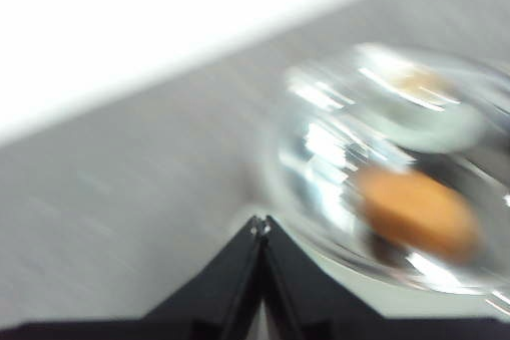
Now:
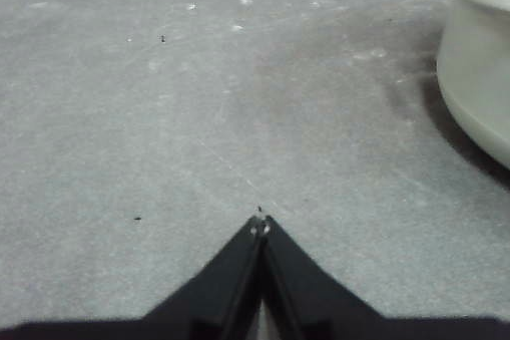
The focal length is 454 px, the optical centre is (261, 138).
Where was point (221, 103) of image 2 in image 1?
hidden
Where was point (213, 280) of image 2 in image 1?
on the gripper
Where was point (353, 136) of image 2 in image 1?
hidden
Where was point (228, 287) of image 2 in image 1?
on the gripper
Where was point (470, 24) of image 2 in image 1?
hidden
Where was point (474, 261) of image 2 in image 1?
out of view
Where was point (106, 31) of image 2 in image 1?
out of view
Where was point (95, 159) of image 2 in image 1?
out of view
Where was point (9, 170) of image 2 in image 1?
out of view
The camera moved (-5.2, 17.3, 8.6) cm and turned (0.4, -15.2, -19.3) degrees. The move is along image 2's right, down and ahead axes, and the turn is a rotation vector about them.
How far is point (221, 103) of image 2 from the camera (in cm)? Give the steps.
Match in image 1: hidden, so can't triangulate
Depth by eye ≈ 35.8 cm
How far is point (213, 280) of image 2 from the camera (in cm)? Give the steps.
Match in image 1: it moves with the camera, so can't triangulate
Depth by eye ≈ 9.1 cm
